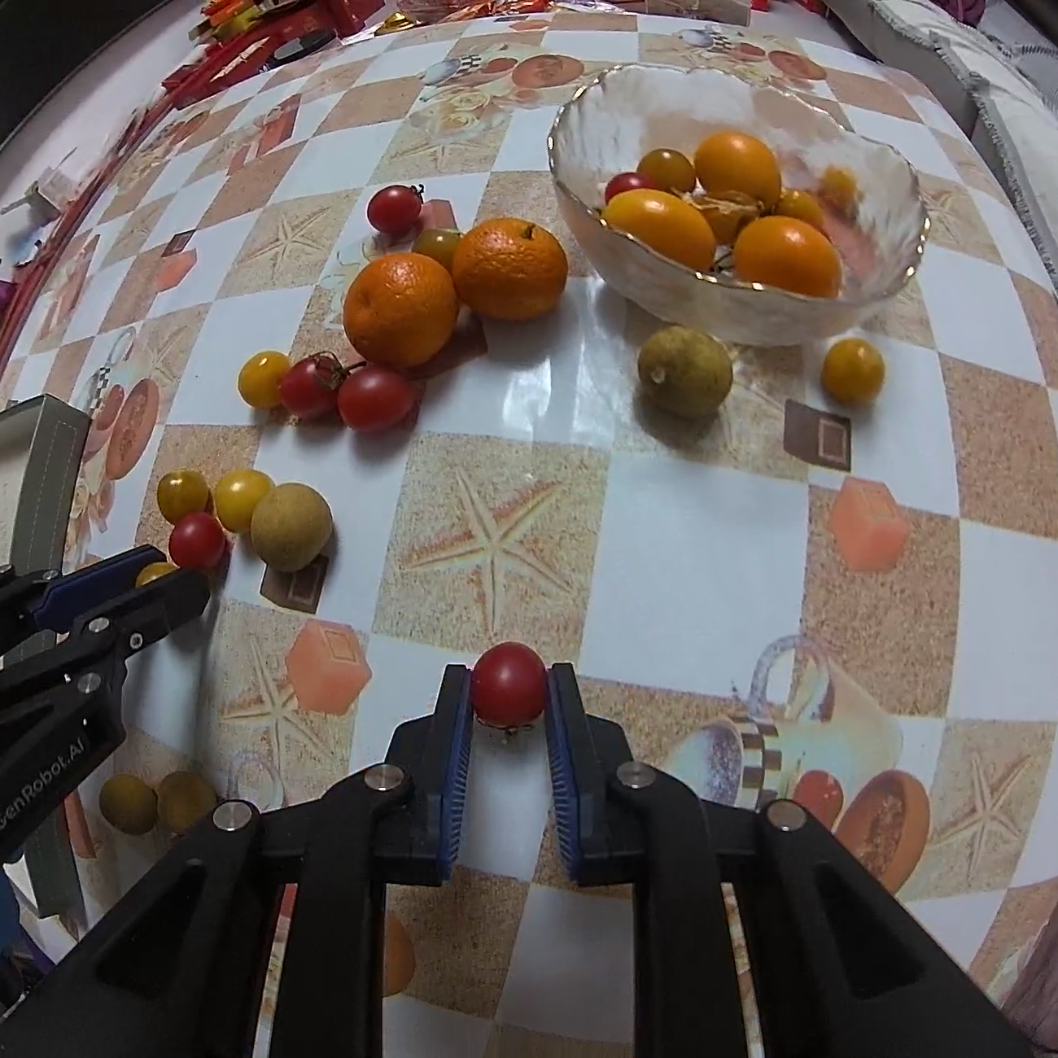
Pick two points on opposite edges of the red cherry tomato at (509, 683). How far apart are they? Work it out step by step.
Physical size: about 2.1 cm
Edges: (509, 641), (509, 731)
Size in pixels = 731 - 641 = 90 px
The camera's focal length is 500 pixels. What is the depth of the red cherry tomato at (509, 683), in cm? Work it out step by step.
Distance = focal length * physical size / size in pixels = 500 * 2.1 / 90 = 11.7 cm
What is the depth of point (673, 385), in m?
0.124
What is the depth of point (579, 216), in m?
0.108
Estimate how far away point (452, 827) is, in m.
0.069
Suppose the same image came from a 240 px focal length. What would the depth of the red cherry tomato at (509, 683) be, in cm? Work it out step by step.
Distance = focal length * physical size / size in pixels = 240 * 2.1 / 90 = 5.6 cm
